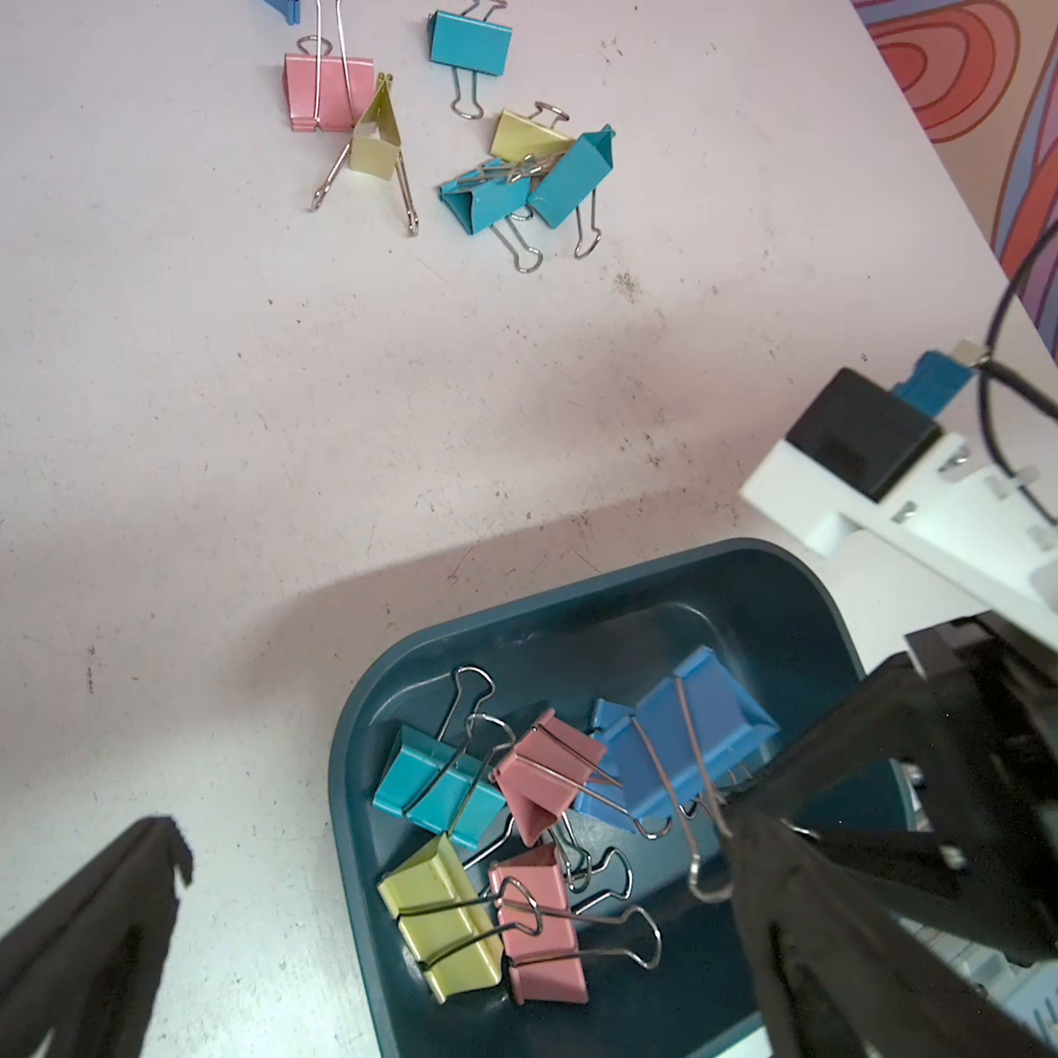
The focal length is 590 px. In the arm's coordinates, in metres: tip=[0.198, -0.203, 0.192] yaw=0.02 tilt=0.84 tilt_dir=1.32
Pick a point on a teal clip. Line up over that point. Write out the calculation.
Teal clip: pixel (581, 170)
Spot straight below the gripper: (354, 792)
Error right in the image: about 0.118 m
Error up in the image: about 0.307 m
Image right, in the arm's axes = (cos(yaw), sin(yaw)) = (cos(0.02), sin(0.02)) = (1.000, 0.020)
Image up, in the arm's axes = (-sin(yaw), cos(yaw)) = (-0.020, 1.000)
Move = error right * image right + error up * image up = 0.118 * (1.000, 0.020) + 0.307 * (-0.020, 1.000) = (0.112, 0.309) m
Target = tip + move = (0.198, -0.203) + (0.112, 0.309) = (0.310, 0.106) m
Length of the move = sqrt(0.112^2 + 0.309^2) = 0.329 m
Lined up before moving (within 0.02 m)? 0.329 >= 0.02, so no
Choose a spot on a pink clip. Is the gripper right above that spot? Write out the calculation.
Pink clip: pixel (339, 115)
Spot straight below the gripper: (354, 792)
Error right in the image: about -0.019 m
Error up in the image: about 0.343 m
Image right, in the arm's axes = (cos(yaw), sin(yaw)) = (cos(0.02), sin(0.02)) = (1.000, 0.020)
Image up, in the arm's axes = (-sin(yaw), cos(yaw)) = (-0.020, 1.000)
Move = error right * image right + error up * image up = -0.019 * (1.000, 0.020) + 0.343 * (-0.020, 1.000) = (-0.026, 0.343) m
Target = tip + move = (0.198, -0.203) + (-0.026, 0.343) = (0.172, 0.140) m
Length of the move = sqrt((-0.026)^2 + 0.343^2) = 0.344 m
Lined up (within 0.02 m)? 0.344 >= 0.02, so no
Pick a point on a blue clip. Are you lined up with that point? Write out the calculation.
Blue clip: pixel (733, 725)
Spot straight below the gripper: (354, 792)
Error right in the image: about 0.132 m
Error up in the image: about 0.019 m
Image right, in the arm's axes = (cos(yaw), sin(yaw)) = (cos(0.02), sin(0.02)) = (1.000, 0.020)
Image up, in the arm's axes = (-sin(yaw), cos(yaw)) = (-0.020, 1.000)
Move = error right * image right + error up * image up = 0.132 * (1.000, 0.020) + 0.019 * (-0.020, 1.000) = (0.132, 0.022) m
Target = tip + move = (0.198, -0.203) + (0.132, 0.022) = (0.330, -0.181) m
Length of the move = sqrt(0.132^2 + 0.022^2) = 0.134 m
Lined up (within 0.02 m)? 0.134 >= 0.02, so no
